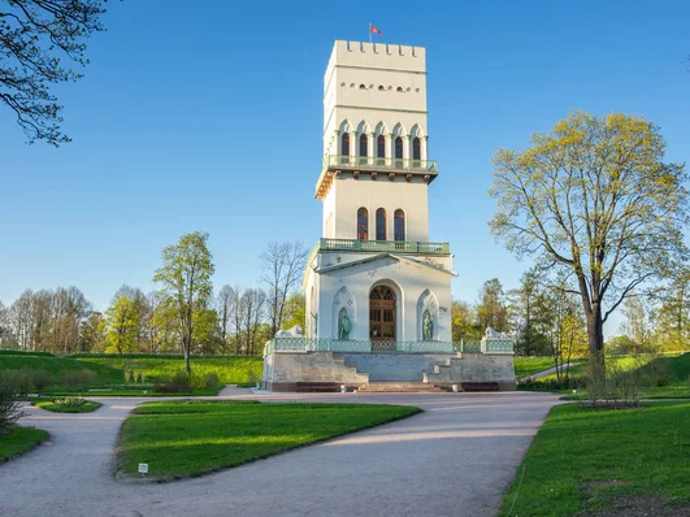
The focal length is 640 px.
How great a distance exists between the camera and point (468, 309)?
7531 centimetres

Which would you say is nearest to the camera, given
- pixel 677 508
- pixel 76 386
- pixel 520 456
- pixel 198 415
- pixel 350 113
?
pixel 677 508

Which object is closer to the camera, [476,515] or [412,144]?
[476,515]

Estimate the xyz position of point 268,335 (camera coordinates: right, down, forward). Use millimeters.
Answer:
(-8754, 8828, 73459)

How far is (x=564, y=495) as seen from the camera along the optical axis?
23.7 ft

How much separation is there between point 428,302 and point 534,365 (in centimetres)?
2430

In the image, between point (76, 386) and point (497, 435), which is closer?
point (497, 435)

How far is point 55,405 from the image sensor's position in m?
21.2

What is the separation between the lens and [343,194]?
42.0 meters

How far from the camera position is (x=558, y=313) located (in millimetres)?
43650

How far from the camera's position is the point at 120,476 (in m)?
9.39

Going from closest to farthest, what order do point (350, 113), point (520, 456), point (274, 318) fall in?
point (520, 456), point (350, 113), point (274, 318)

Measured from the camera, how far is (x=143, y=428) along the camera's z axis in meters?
14.6

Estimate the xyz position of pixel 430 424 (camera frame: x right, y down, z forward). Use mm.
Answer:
(2156, 4163, 16122)

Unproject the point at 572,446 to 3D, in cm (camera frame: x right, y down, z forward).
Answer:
(382, 315, 1075)

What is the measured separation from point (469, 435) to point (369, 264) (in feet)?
84.5

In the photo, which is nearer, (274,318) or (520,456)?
(520,456)

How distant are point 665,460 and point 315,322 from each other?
109ft

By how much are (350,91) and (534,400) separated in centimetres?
2625

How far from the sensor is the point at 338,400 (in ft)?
82.8

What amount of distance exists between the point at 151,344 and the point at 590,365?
2334 inches

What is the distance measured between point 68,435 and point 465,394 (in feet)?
67.0

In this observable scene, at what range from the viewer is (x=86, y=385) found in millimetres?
35915
